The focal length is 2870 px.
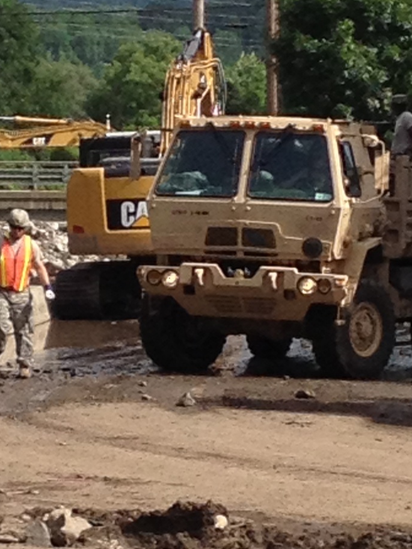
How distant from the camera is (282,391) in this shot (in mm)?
26199

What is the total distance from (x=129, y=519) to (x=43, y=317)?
26.1 meters

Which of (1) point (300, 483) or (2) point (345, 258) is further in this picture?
(2) point (345, 258)

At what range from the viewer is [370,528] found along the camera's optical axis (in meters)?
16.5

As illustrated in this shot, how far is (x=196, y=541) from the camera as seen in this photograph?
15998 mm

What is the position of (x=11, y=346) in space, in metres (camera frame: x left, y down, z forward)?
(2.42, 0.90, 35.71)

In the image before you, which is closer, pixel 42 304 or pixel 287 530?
pixel 287 530

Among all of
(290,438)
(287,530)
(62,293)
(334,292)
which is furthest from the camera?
(62,293)

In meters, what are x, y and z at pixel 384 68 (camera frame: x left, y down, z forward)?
(-2.97, -3.45, 48.00)

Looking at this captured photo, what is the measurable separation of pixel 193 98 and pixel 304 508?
2452 cm

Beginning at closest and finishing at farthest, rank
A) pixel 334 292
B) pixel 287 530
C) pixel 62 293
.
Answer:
pixel 287 530
pixel 334 292
pixel 62 293

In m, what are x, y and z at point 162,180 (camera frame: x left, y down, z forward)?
(0.41, -0.90, 27.46)

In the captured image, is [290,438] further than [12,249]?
No

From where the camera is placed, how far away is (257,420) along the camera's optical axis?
23638mm

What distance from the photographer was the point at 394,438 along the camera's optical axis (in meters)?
22.2

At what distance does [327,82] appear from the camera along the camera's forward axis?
48434 millimetres

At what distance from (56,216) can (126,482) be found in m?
52.7

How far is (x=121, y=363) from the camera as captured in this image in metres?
31.8

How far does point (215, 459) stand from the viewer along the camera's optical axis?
20702 millimetres

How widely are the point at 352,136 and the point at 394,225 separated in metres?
1.58

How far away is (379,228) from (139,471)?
9036 mm

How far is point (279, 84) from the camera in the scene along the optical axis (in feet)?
169

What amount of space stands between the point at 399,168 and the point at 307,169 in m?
2.38
